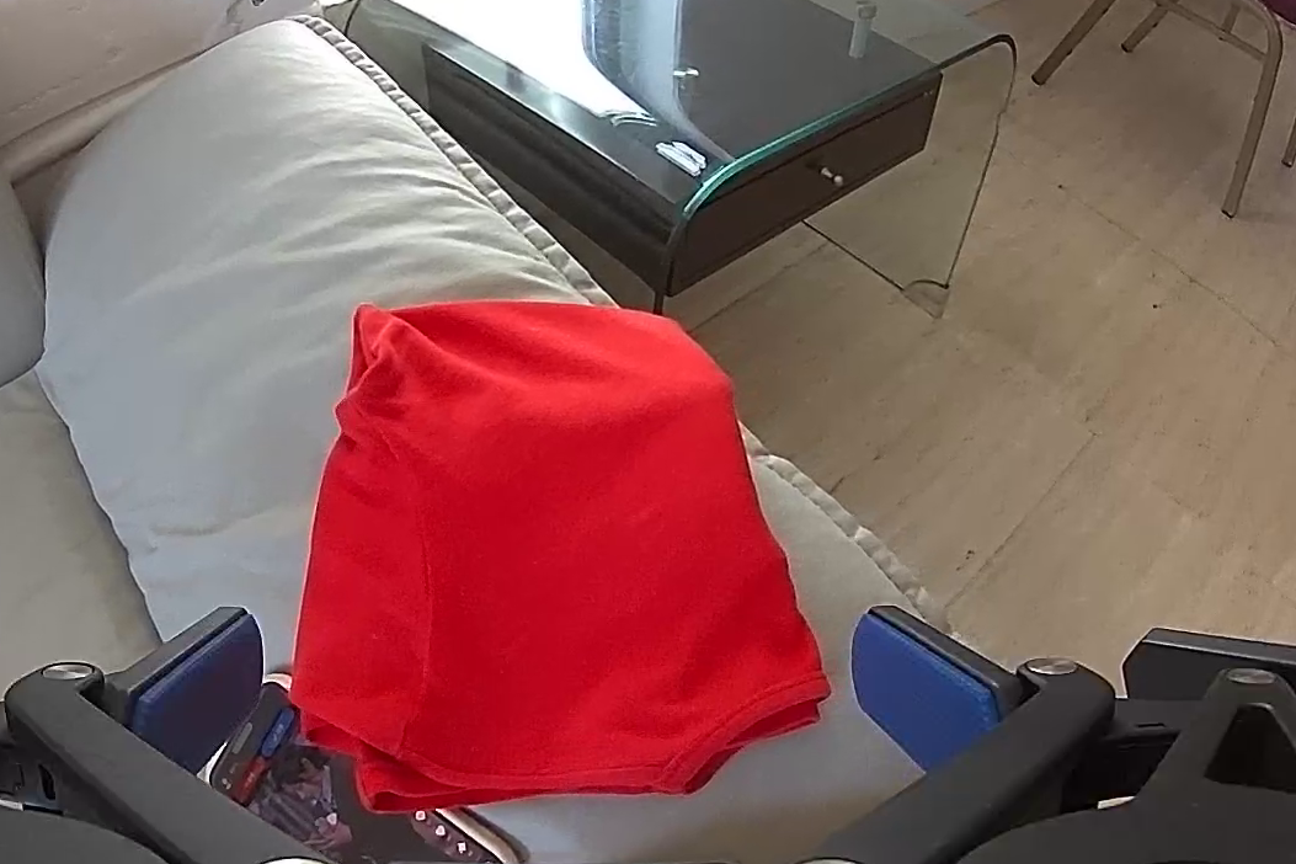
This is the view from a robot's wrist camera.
1. width of the red garment located at column 547, row 584? (Unit: centimeters)
Somewhere near 20.3 centimeters.
